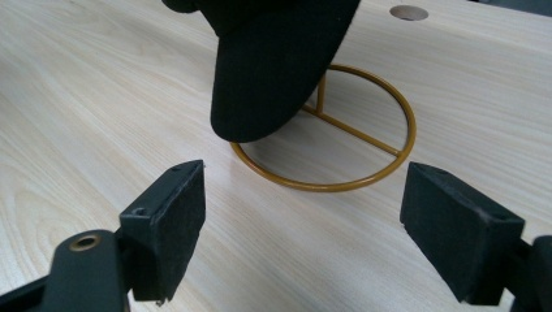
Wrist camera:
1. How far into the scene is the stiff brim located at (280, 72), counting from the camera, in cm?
12.3 centimeters.
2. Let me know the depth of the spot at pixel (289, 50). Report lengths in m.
0.118 meters.
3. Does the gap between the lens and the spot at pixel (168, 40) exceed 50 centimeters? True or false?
False.
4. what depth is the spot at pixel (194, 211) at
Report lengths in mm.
89 millimeters.
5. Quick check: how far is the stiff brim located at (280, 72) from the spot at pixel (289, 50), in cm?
1.0 centimeters.
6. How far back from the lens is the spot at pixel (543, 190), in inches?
7.6 inches.
